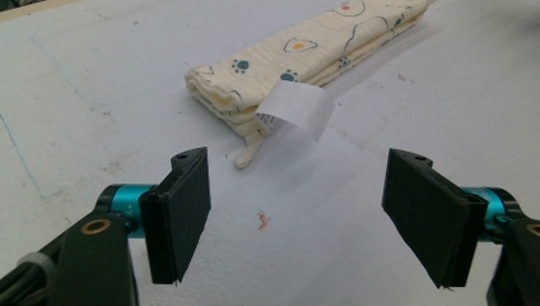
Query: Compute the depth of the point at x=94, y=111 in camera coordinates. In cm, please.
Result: 21.8 cm.
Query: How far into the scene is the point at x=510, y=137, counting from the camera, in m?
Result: 0.214 m.
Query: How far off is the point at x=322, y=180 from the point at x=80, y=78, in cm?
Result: 22.6 cm.
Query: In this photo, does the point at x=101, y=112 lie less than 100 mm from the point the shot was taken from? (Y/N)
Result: N.
